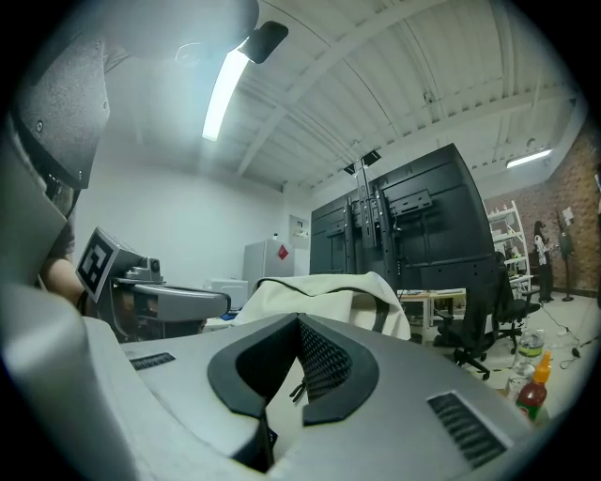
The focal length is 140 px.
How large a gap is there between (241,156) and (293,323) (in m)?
2.709

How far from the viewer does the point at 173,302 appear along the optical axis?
10.3 cm

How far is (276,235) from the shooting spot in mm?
2021

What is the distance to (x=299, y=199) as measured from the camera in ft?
9.517

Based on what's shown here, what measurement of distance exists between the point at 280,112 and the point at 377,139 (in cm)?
149.3

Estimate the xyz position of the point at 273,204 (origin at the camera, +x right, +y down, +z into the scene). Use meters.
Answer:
(-0.512, -0.669, 2.668)

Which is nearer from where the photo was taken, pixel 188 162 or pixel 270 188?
pixel 188 162

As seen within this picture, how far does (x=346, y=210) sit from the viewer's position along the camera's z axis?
2.714ft

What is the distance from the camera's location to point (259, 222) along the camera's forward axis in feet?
7.879

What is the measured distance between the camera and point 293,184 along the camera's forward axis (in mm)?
2916

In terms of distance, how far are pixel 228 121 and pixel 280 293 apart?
228.8cm

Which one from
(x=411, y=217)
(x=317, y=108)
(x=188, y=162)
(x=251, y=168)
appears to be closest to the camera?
(x=411, y=217)

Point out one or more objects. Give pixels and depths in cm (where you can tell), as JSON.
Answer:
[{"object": "cream bag", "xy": [324, 293], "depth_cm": 23.8}, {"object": "red bottle", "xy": [531, 395]}]

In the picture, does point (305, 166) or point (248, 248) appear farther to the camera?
point (305, 166)

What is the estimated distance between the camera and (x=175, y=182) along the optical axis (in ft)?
5.385

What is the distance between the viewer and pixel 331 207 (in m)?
1.156

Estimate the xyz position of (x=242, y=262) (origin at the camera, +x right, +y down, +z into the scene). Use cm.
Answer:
(-88.9, 36.5, 209.1)

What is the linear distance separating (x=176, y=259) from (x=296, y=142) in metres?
2.414
